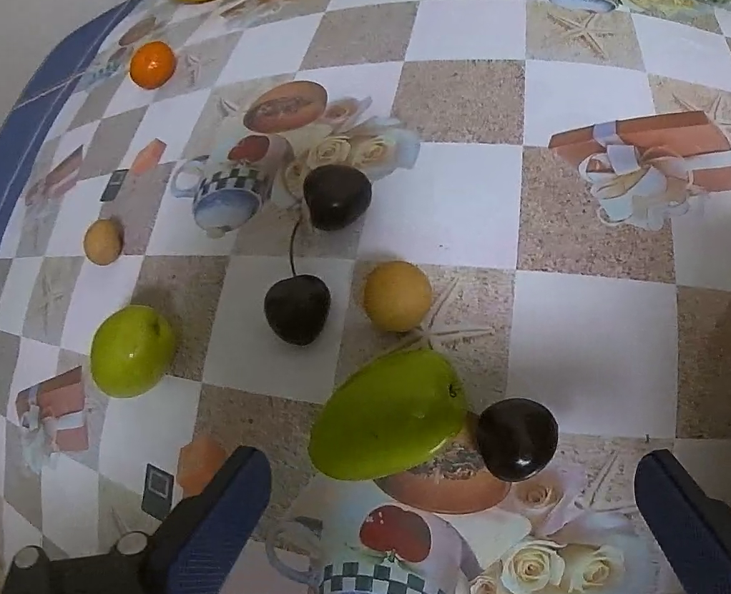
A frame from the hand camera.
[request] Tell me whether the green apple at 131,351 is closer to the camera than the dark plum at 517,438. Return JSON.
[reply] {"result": false}
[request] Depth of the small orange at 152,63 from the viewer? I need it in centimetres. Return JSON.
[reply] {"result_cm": 27}
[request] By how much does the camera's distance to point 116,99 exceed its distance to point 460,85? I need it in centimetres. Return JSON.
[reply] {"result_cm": 11}
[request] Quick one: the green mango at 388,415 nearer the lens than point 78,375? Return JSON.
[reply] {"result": true}
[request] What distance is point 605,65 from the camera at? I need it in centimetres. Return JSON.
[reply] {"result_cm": 18}
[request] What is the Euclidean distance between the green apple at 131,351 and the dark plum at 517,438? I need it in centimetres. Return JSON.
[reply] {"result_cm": 16}
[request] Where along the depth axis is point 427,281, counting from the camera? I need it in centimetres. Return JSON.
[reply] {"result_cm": 16}
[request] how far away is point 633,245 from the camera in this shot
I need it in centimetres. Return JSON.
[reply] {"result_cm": 15}
